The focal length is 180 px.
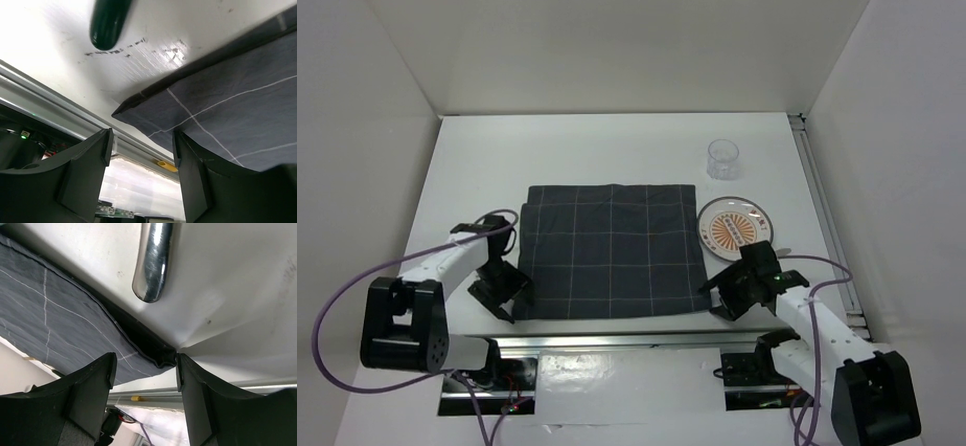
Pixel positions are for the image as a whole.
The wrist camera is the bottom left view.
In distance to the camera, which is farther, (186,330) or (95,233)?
(186,330)

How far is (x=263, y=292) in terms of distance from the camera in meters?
0.079

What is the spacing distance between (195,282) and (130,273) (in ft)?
0.128

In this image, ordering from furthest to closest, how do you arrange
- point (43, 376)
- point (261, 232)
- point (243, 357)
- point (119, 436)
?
point (119, 436)
point (43, 376)
point (243, 357)
point (261, 232)

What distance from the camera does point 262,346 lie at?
0.103 meters

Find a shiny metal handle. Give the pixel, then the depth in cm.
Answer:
[151, 265], 9.2 cm

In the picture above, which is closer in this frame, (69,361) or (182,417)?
(182,417)

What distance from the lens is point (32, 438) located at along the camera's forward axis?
0.183 feet

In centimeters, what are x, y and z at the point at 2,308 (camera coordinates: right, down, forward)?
(-19.9, -3.3, 24.0)

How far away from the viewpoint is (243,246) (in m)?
0.069

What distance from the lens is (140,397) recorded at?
1.255ft

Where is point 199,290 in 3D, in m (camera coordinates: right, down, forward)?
(0.024, -0.022, 0.094)

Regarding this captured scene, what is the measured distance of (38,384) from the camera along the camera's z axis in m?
0.756

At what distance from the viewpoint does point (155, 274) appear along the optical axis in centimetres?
9.4

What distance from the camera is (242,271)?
77 mm

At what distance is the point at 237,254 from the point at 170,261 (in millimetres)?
30

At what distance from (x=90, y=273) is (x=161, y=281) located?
5.7 centimetres

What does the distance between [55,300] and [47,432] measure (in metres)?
0.119
